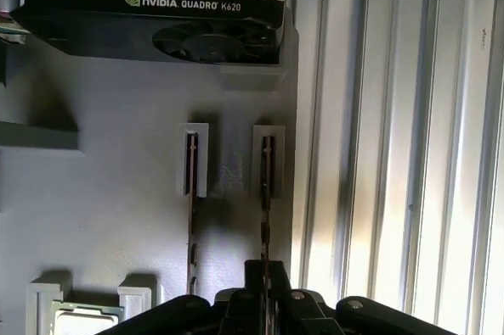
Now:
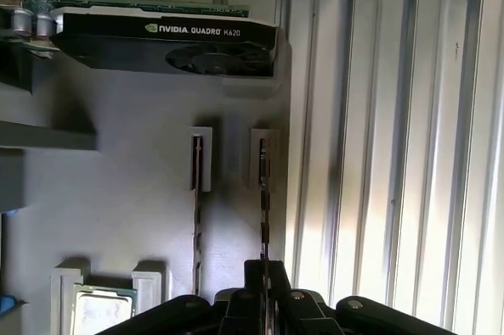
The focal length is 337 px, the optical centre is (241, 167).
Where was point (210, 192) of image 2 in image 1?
[206, 199]
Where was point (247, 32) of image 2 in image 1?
[249, 6]
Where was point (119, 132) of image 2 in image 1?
[104, 130]
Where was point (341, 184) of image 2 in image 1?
[353, 191]
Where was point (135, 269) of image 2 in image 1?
[122, 284]
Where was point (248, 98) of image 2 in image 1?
[249, 91]
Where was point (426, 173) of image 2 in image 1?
[448, 176]
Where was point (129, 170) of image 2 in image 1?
[115, 173]
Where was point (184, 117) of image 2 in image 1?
[178, 114]
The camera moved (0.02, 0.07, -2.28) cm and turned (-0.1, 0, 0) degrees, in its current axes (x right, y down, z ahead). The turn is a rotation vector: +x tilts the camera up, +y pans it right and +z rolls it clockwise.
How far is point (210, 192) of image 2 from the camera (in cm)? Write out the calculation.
In image 1: (206, 199)
Lens distortion: small
Without the rotation = (206, 199) rotated by (0.1, 0, 0) degrees = (206, 198)
Shift in y = 198 - 192 = 6 px, too small to triangulate
Depth ~ 20.2 cm
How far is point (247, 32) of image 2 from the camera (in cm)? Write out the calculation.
In image 1: (249, 6)
Lens distortion: small
Without the rotation = (249, 6) rotated by (0.1, 0, 0) degrees = (249, 5)
Shift in y = 5 - 32 = -27 px
Pixels from centre = 5 - 167 = -162 px
Depth = (focal length * move down - pixels from centre * move ahead) / shift = (337 * 0.07 - (-162) * (-2.28)) / (-27) = (23.59 - 369.36) / (-27) = -345.77 / (-27) = 12.8 cm
